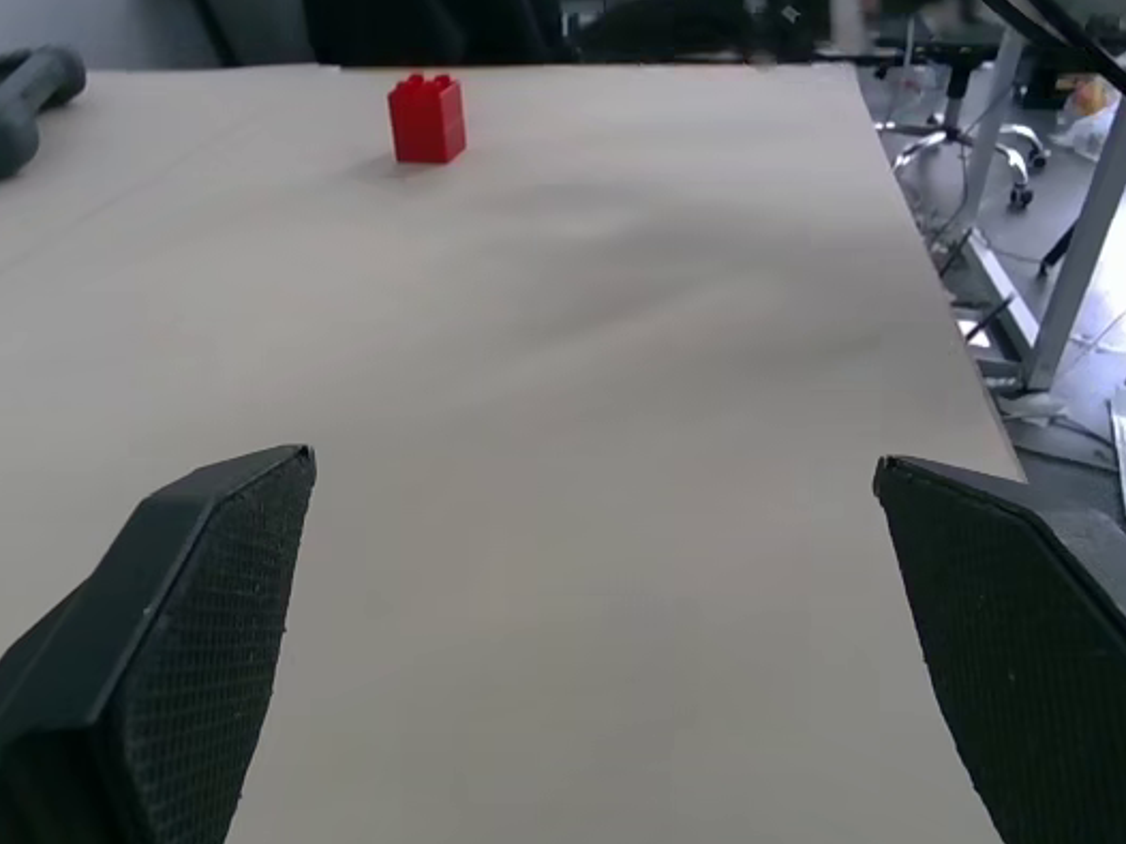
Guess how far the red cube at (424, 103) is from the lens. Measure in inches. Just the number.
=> 18.9
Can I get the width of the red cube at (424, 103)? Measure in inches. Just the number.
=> 1.6
